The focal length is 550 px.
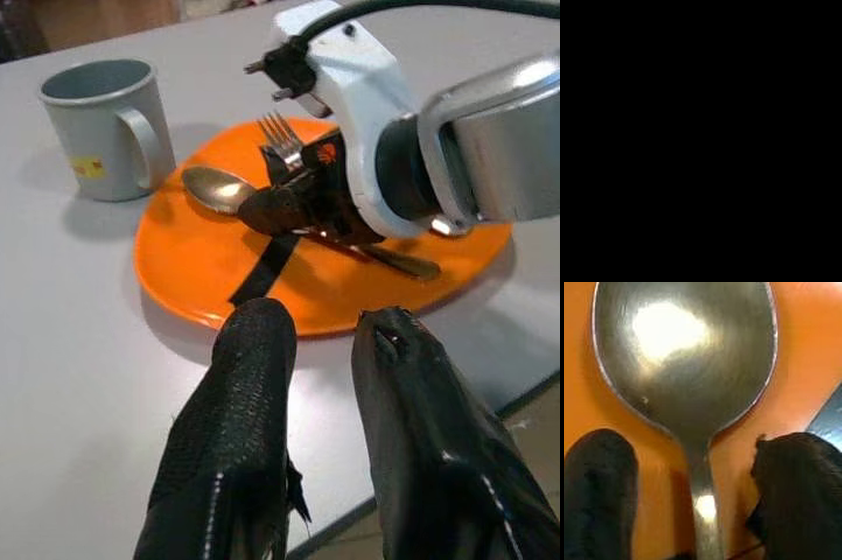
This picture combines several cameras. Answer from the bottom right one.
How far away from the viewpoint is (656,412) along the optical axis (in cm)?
11.3

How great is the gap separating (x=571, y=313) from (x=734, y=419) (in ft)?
0.143

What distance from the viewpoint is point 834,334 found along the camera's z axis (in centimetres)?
12.2

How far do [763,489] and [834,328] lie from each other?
0.047 meters

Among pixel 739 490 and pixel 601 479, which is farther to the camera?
pixel 739 490

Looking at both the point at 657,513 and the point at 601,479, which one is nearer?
the point at 601,479

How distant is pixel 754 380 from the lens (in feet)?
0.389

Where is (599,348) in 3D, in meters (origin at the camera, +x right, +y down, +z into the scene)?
(-0.023, -0.016, 0.118)

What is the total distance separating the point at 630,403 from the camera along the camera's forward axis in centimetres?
11.4

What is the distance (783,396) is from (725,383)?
0.042 ft

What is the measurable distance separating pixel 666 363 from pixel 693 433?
0.054 feet

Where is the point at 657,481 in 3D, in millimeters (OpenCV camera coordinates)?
(-9, 12, 111)

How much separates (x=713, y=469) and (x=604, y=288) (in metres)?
0.047

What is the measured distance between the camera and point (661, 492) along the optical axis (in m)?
0.110

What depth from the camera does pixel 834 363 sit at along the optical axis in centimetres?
11.9

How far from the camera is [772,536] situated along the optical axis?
8.4 cm

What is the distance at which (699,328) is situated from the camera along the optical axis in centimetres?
11.8

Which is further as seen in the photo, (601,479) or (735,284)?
(735,284)

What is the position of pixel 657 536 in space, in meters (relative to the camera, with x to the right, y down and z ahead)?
(-0.009, 0.022, 0.105)

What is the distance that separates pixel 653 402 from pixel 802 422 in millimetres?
31

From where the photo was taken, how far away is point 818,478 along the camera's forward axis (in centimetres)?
8.0
